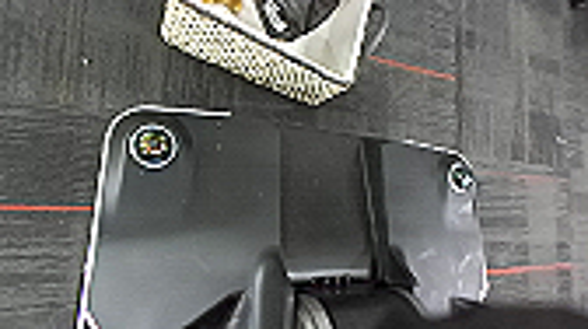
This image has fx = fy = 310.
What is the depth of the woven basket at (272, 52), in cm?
66.8
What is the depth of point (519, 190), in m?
1.13
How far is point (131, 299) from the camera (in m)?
0.36
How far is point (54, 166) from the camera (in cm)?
57.8
